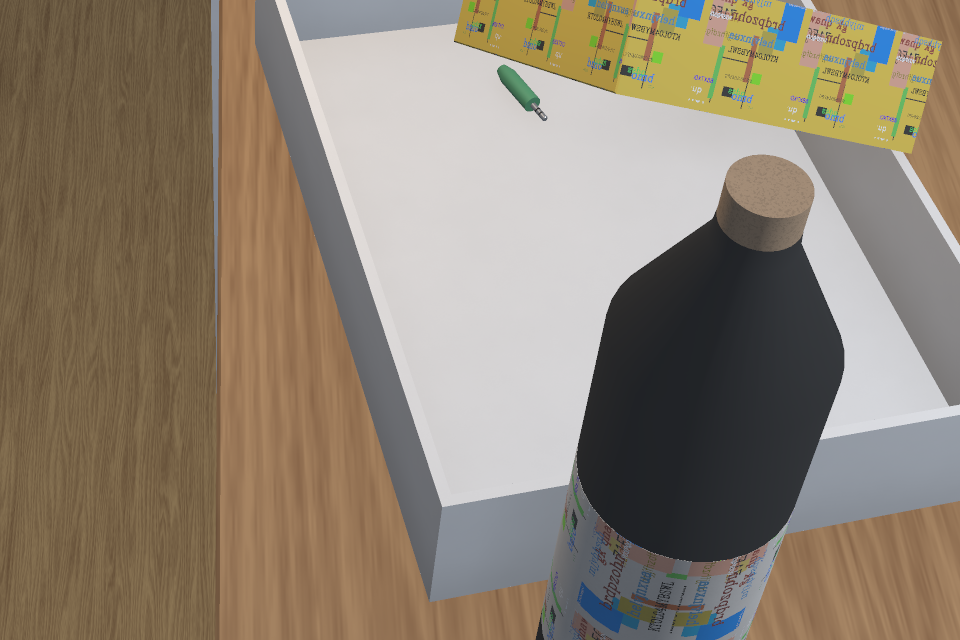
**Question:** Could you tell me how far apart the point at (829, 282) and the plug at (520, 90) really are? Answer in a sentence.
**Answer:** Measured point to point, the point at (829, 282) and the plug at (520, 90) are 21.2 centimeters apart.

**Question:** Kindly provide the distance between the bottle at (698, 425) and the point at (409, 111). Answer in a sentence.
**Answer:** The distance from the bottle at (698, 425) to the point at (409, 111) is 47.6 centimeters.

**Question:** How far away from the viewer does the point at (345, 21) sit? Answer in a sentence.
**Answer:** The camera sees the point at (345, 21) at a depth of 112.1 centimeters.

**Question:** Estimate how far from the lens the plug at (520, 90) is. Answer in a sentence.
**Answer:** From the look of it, the plug at (520, 90) is 109.8 centimeters from the camera.

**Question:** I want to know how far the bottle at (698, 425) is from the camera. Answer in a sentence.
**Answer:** From where the picture was taken, the bottle at (698, 425) is about 65.7 centimeters away.

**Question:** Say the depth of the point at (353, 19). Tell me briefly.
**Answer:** The point at (353, 19) is at a depth of 112.2 centimeters.

